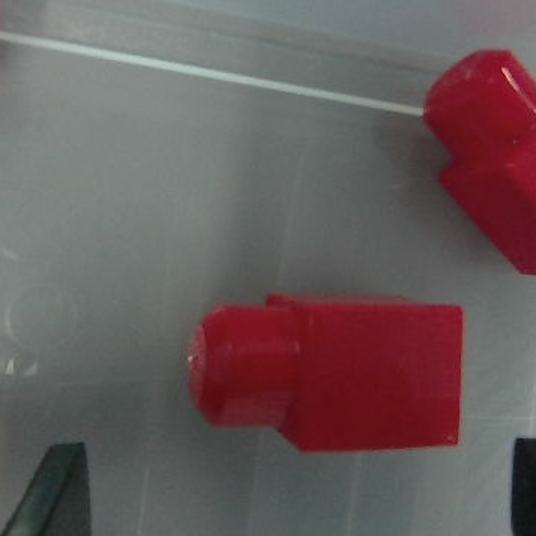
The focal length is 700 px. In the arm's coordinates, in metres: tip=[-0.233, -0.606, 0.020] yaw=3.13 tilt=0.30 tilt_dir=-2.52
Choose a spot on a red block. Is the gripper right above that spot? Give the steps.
Red block: pixel (335, 371)
Where the gripper would land: (272, 435)
Error right in the image: about 0.004 m
Error up in the image: about 0.022 m
Image right, in the arm's axes = (cos(yaw), sin(yaw)) = (cos(3.13), sin(3.13)) = (-1.000, 0.012)
Image up, in the arm's axes = (-sin(yaw), cos(yaw)) = (-0.012, -1.000)
Move = error right * image right + error up * image up = 0.004 * (-1.000, 0.012) + 0.022 * (-0.012, -1.000) = (-0.004, -0.022) m
Goal = tip + move = (-0.233, -0.606) + (-0.004, -0.022) = (-0.237, -0.628) m
Length of the move = sqrt((-0.004)^2 + (-0.022)^2) = 0.022 m
Lined up (within 0.02 m)? 0.022 >= 0.02, so no
